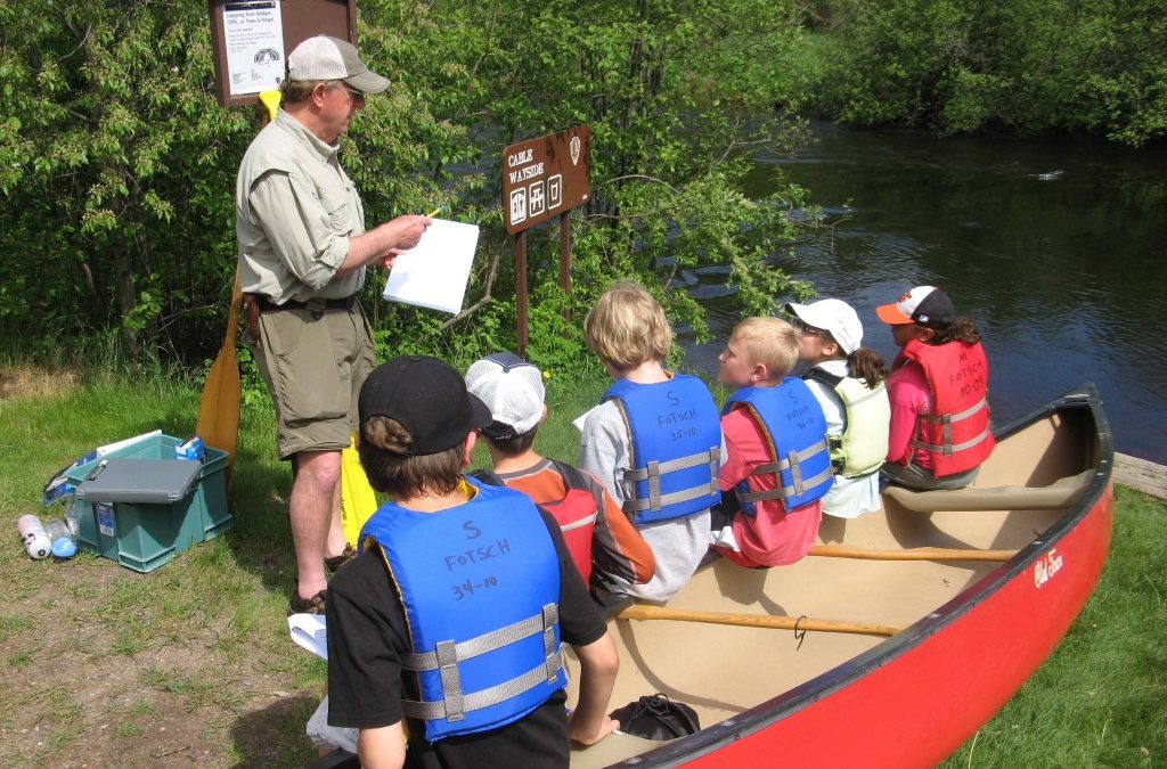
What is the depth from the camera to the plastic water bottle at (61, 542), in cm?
416.4
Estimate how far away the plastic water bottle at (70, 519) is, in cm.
421.5
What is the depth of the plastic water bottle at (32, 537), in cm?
414.1
